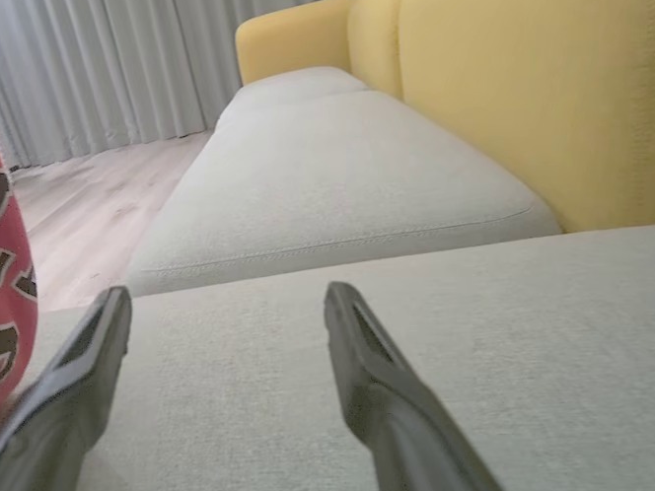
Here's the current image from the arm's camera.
When you look at this picture and think about how far things are from the camera, which would you say is nearer, point <104, 115> or point <628, 274>?
Answer:
point <628, 274>
Between point <104, 115> and point <628, 274>, what's the distance?
Answer:
~3885mm
Can you tell me whether point <301, 281> or point <412, 247> is closer to the camera?
Answer:
point <301, 281>
From the camera, how far is point <229, 3>?
Answer:
~3388mm
